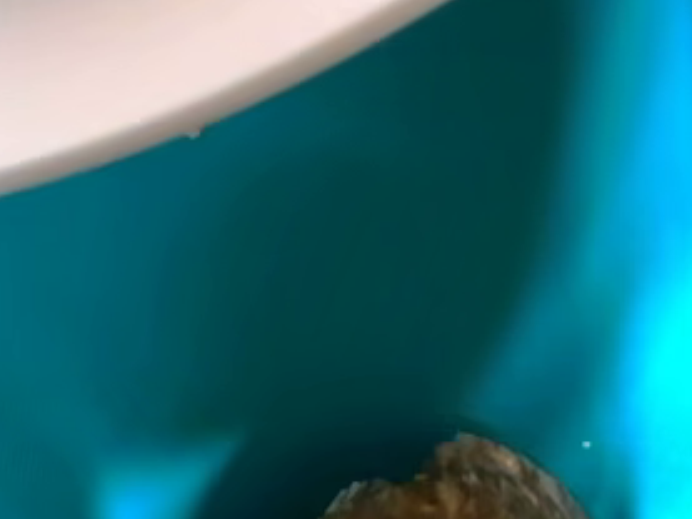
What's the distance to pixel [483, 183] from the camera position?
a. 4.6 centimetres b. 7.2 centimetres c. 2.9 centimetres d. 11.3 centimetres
b. 7.2 centimetres
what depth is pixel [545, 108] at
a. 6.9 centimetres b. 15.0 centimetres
a. 6.9 centimetres
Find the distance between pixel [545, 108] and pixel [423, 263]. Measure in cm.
1.7 centimetres
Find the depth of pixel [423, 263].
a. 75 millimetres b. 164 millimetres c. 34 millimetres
a. 75 millimetres
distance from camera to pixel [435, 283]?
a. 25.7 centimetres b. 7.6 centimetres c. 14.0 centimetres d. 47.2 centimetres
b. 7.6 centimetres
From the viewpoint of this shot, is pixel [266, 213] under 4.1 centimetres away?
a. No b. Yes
a. No
